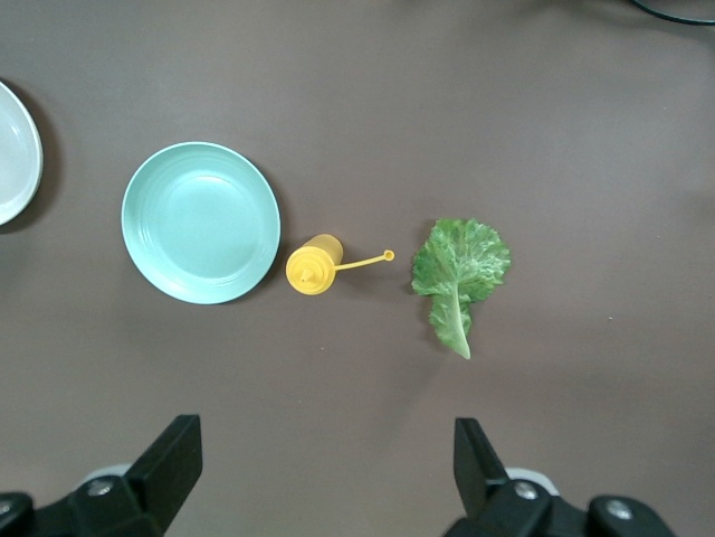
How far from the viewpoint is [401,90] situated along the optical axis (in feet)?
1.716

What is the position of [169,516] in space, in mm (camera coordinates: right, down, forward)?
(-56, 72, 126)

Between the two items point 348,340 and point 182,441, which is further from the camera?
point 348,340

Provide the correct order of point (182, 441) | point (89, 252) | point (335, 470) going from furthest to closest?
point (335, 470) → point (89, 252) → point (182, 441)

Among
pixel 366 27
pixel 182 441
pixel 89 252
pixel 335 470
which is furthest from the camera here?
pixel 335 470

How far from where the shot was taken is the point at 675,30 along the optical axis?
50.4cm

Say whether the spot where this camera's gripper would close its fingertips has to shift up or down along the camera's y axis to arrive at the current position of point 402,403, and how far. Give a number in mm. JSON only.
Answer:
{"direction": "down", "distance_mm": 122}

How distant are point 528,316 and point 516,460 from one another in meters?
0.209

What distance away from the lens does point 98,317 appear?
0.584 m

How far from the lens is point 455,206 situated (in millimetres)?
545

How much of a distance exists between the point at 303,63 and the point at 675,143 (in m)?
0.465

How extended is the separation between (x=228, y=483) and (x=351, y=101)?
0.553 m

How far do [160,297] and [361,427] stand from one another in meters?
0.326

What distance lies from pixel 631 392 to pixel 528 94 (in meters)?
0.415

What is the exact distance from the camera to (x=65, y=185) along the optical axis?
55.4cm

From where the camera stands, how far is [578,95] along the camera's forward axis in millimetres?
518

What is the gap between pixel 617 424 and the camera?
588mm

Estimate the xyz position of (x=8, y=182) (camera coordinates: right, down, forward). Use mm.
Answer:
(-446, -111, 543)

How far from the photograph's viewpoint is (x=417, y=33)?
511 mm

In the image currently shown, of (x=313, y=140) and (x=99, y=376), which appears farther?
(x=99, y=376)

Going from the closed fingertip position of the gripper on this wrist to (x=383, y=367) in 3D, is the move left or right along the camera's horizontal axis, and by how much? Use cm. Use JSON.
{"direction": "right", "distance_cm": 4.2}

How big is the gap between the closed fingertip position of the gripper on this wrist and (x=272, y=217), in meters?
0.403

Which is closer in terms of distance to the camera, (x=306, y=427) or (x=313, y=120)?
(x=313, y=120)

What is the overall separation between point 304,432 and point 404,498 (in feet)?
0.573

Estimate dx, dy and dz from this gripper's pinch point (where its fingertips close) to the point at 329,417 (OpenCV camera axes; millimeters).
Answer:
(-33, 144, 435)

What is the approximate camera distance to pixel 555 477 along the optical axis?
1.982ft

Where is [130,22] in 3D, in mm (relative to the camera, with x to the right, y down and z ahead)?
(-279, -300, 518)
